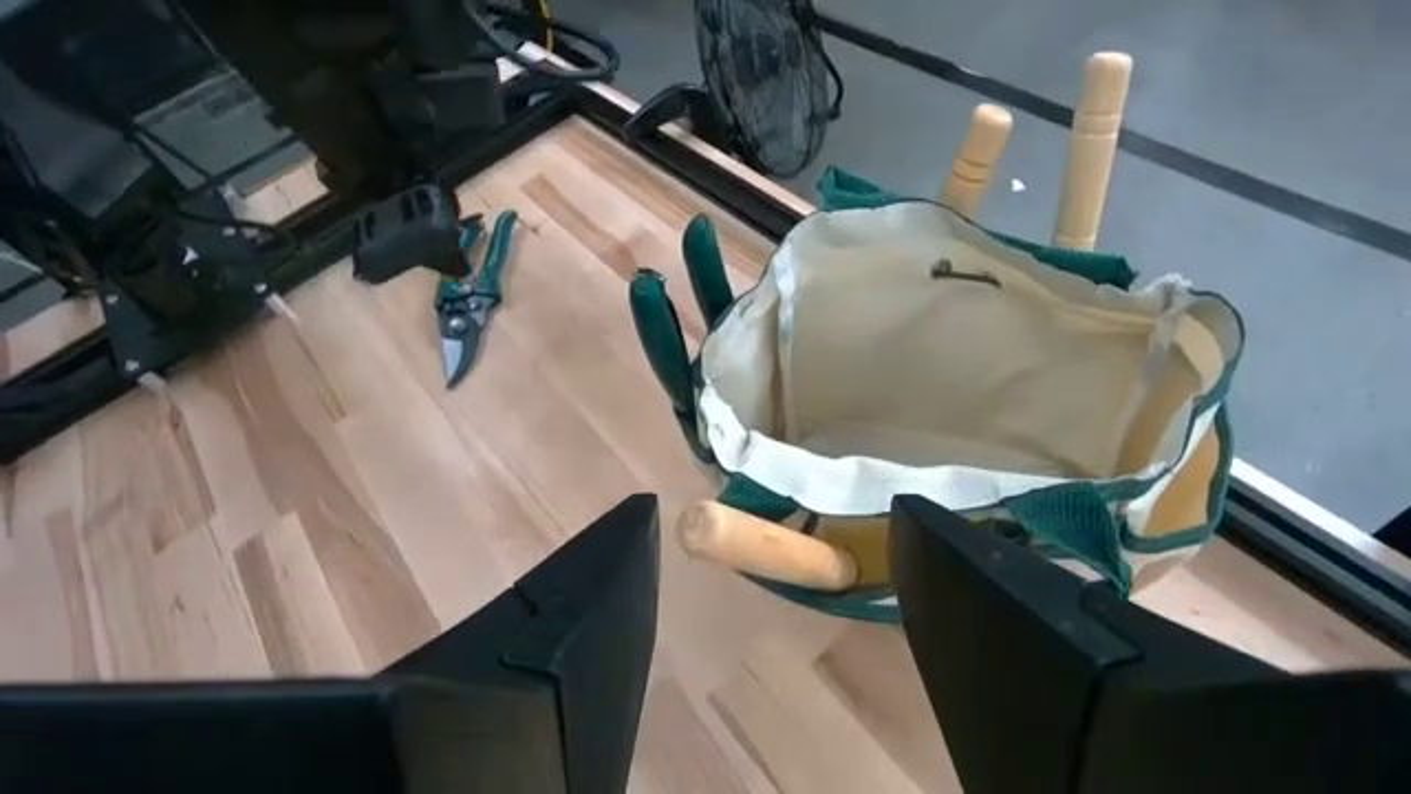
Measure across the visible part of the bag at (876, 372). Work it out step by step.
True span ≈ 21.6 cm
Endpoints: (631, 298), (1226, 479)
Apparent span = √((1226 - 631)² + (479 - 298)²) = 622 px
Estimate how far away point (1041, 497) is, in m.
0.223
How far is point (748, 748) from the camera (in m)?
0.324
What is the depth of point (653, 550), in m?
0.094
